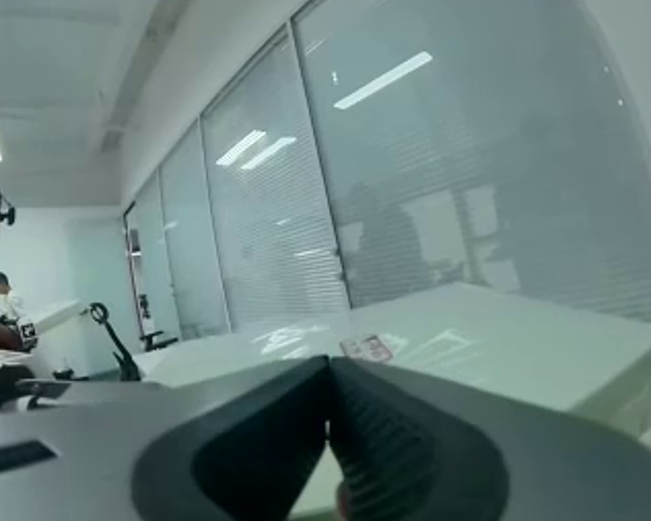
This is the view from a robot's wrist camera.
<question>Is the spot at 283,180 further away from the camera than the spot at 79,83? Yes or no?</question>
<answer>No.</answer>
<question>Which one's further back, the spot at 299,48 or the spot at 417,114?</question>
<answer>The spot at 299,48.</answer>
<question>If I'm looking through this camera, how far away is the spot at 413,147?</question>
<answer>Roughly 0.98 metres.</answer>
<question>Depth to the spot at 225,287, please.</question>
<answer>Roughly 2.03 metres.</answer>
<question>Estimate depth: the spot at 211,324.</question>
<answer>Roughly 2.27 metres.</answer>
